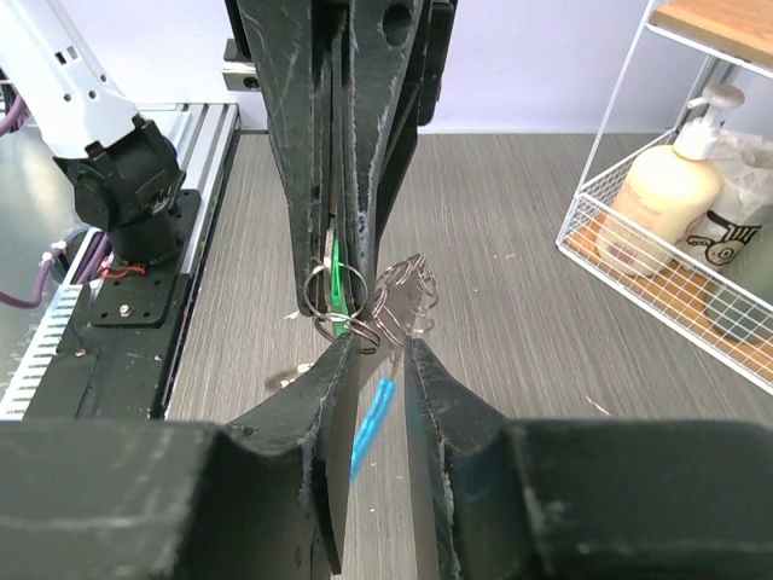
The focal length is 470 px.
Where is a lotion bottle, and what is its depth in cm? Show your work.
Location: (672, 184)
Edge pixels: (619, 270), (732, 86)
Apparent size = √((732 - 619)² + (270 - 86)²) = 216 px
Actual size ≈ 18.6 cm
Depth = focal length · actual size / apparent size = 470 · 18.6 / 216 = 40.5 cm
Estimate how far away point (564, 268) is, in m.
0.517
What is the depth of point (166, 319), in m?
0.456
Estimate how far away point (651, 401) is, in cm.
41.7
